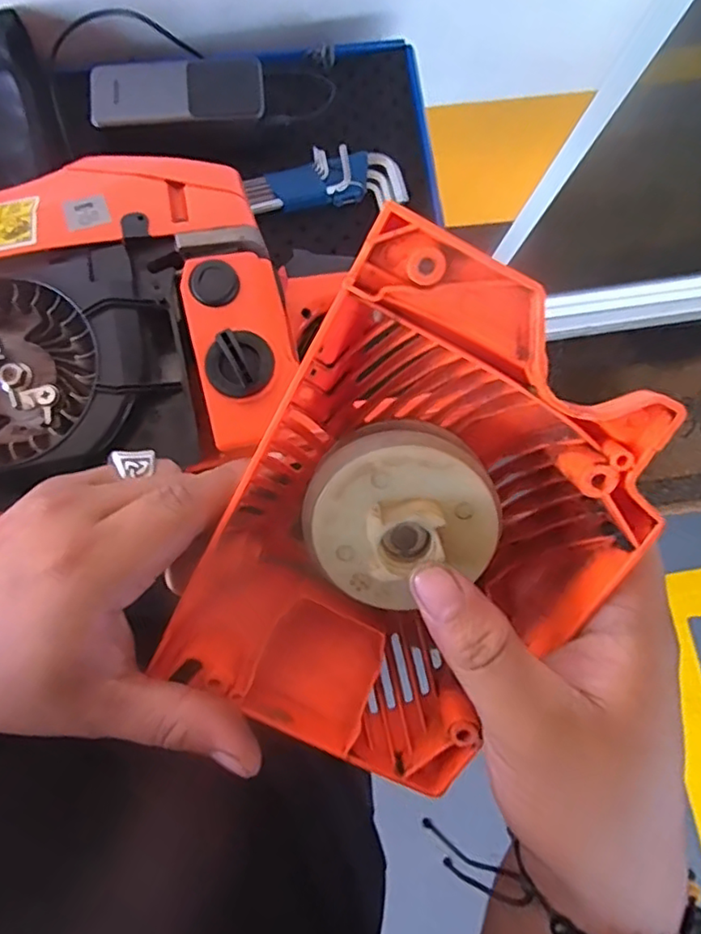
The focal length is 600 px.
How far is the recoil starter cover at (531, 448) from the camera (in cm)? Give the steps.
Edge pixels: (544, 291), (307, 745)
Physical size ~ 18.4 cm
Apparent size = sqrt((544 - 307)**2 + (745 - 291)**2) = 512 px
Depth = focal length * physical size / apparent size = 600 * 18.4 / 512 = 21.6 cm
